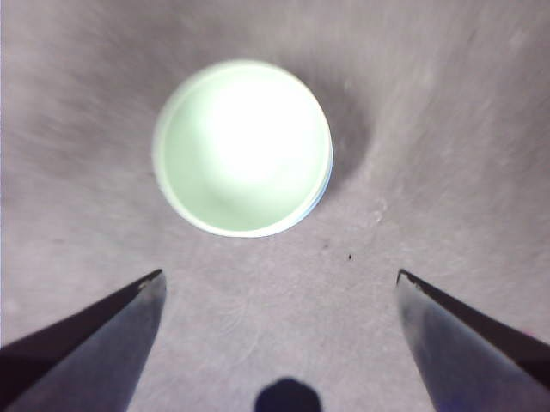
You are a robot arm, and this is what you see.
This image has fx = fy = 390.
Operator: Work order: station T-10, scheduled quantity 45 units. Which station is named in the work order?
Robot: Station T-10
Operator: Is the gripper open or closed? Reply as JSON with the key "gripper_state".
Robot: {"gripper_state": "open"}
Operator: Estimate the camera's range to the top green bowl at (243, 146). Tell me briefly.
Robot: Approximately 35.4 centimeters.
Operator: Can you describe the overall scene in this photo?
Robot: A pale green, round, open-topped container sits on a mottled grey surface, seen from above. Dark-edged gripper fingers reach in from the two lower corners, and a small dark rounded shape pokes in at the bottom edge. Nothing is held between the fingers.
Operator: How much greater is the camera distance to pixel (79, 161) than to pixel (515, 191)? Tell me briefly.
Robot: About 7.3 centimeters further away.
